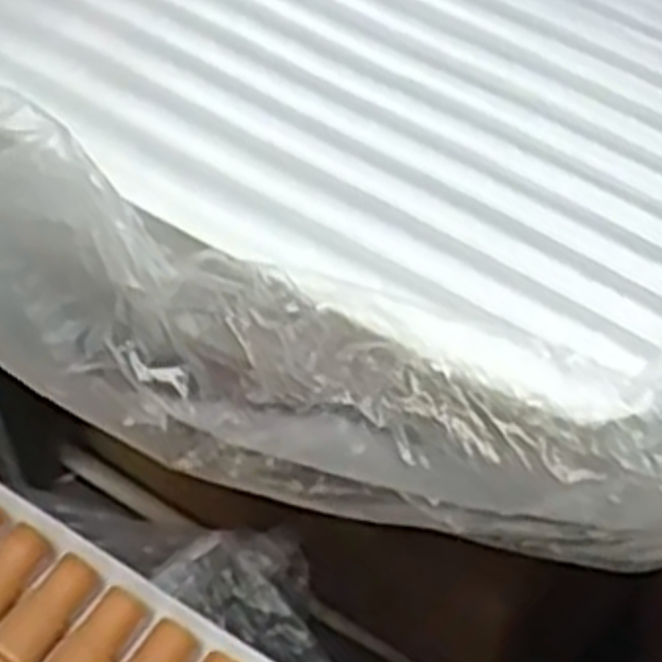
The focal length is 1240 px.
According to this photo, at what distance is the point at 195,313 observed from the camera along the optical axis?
460mm

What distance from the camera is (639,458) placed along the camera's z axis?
0.438 metres

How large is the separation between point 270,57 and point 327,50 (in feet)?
0.105

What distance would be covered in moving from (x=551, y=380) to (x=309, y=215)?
139 mm

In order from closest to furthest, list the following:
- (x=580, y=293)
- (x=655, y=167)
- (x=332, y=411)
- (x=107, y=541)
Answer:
(x=332, y=411) → (x=580, y=293) → (x=655, y=167) → (x=107, y=541)

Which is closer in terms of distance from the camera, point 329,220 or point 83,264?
point 83,264

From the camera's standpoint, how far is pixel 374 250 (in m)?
0.523

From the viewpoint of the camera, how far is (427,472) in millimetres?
453

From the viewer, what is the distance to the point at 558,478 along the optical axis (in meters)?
0.441

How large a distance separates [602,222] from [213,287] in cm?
18.9

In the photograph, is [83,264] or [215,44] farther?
[215,44]

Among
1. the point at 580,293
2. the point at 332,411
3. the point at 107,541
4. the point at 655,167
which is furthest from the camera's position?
the point at 107,541

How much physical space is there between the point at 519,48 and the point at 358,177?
0.468ft

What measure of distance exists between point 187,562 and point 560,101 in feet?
1.071

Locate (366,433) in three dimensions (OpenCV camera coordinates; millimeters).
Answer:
(13, 37, 452)

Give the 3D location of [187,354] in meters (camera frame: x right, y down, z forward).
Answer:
(-0.053, 0.008, 0.459)

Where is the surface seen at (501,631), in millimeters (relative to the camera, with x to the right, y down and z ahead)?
(145, 253, 1075)

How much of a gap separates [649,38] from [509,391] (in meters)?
0.285

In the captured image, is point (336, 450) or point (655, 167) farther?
point (655, 167)

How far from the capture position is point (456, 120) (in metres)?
0.595

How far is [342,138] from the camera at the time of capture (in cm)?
58.4

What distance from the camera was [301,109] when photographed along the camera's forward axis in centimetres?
59.6

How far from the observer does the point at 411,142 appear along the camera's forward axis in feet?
1.911
